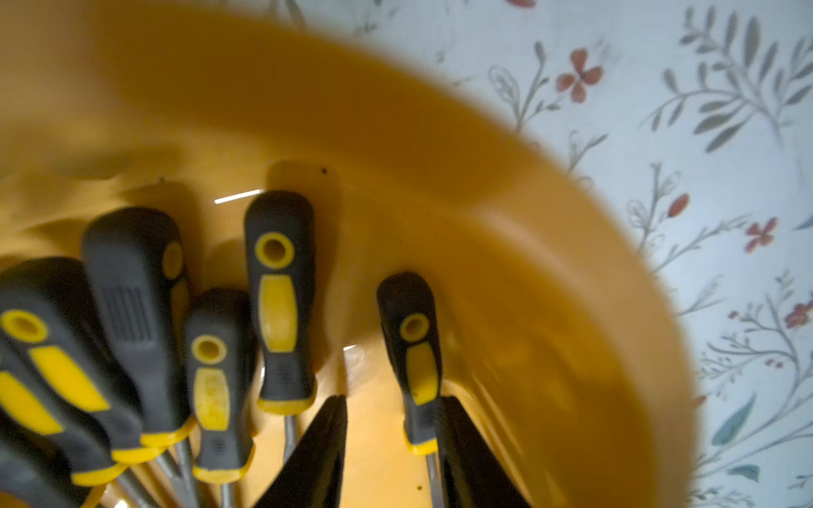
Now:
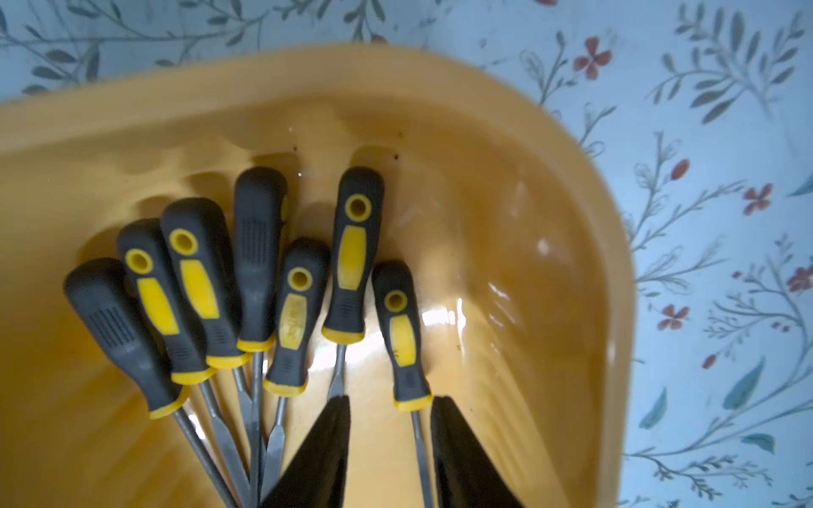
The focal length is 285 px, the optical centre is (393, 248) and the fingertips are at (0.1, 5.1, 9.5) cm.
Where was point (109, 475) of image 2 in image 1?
out of view
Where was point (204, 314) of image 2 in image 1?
[88, 407]
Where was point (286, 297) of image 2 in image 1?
[196, 373]
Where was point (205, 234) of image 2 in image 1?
[56, 311]
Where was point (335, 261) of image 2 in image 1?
[257, 319]
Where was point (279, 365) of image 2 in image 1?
[208, 448]
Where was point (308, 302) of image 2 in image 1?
[227, 375]
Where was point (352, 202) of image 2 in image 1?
[265, 244]
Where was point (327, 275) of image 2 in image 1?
[253, 335]
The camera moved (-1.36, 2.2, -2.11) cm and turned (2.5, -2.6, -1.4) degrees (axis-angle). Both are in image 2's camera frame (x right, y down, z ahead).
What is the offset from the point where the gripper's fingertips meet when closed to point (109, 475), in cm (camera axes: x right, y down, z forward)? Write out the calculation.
Match in image 1: out of view, so can't triangulate
Depth by eye ~ 10.5 cm
Right of the camera ~ -10.5 cm
Down from the camera ~ 7.8 cm
From the fingertips = (right, down, depth) - fingertips = (-10.5, 7.8, 10.5) - (0.1, 5.1, 9.5) = (-10.6, 2.7, 1.0) cm
Between the fingers? no
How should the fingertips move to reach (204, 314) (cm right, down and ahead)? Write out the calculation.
Match in image 1: (88, 407)
Lens distortion: small
With the camera's turn undone = (88, 407) rotated by (-2.5, 2.6, 1.4) degrees = (104, 409)
Shift in x = 104 - 204 = -100 px
Pixels from centre = 104 - 393 = -289 px
Depth = (focal length * move right - pixels from centre * move ahead) / shift = (285 * (-1.36) - (-289) * (-2.11)) / (-100) = (-387.6 - 609.79) / (-100) = -997.39 / (-100) = 10.0 cm
Right of the camera = (x - centre x) * depth / focal length = (204 - 393) * 10.0 / 285 = -6.6 cm
Down from the camera = (y - centre y) * depth / focal length = (314 - 248) * 10.0 / 285 = 2.3 cm
From the fingertips = (right, down, depth) - fingertips = (-6.6, 2.3, 10.0) - (0.1, 5.1, 9.5) = (-6.7, -2.8, 0.5) cm
Between the fingers? no
